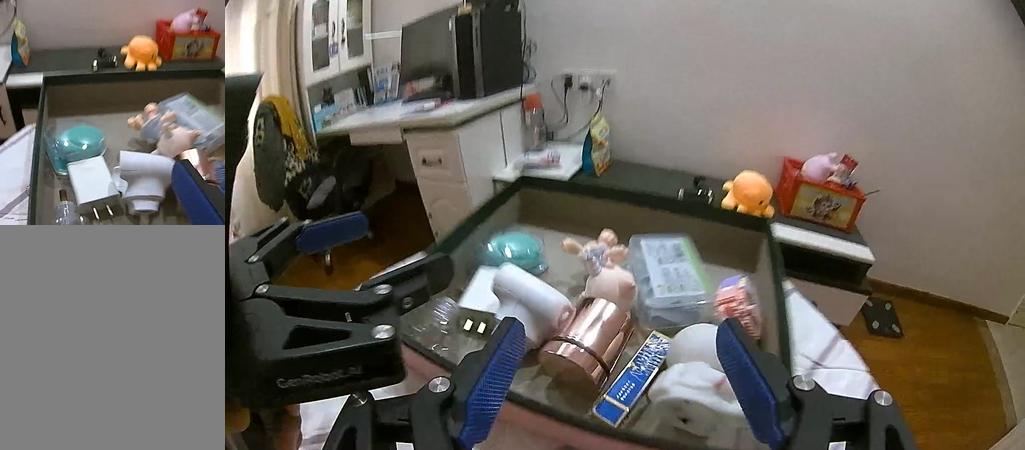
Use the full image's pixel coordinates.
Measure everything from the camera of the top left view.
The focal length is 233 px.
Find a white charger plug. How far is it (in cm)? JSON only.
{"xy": [93, 185], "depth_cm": 20.1}
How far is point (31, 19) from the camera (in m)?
1.203
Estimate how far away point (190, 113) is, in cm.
26.4
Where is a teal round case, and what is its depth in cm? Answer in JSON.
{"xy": [80, 144], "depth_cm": 23.5}
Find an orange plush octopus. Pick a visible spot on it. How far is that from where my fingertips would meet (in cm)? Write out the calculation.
Where the fingertips would meet: at (79, 157), depth: about 13.1 cm
Orange plush octopus: at (140, 53), depth: about 103.6 cm
Forward = object depth - fingertip depth = 103.6 - 13.1 = 90.5 cm
Right of the fingertips: about 28.0 cm
Down from the fingertips: about -23.2 cm
Straight-line distance = sqrt(forward^2 + right^2 + down^2) = sqrt(90.5^2 + 28.0^2 + (-23.2)^2) = 97.5 cm
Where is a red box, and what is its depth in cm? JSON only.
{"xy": [187, 40], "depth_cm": 108.8}
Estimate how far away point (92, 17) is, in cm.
122.0
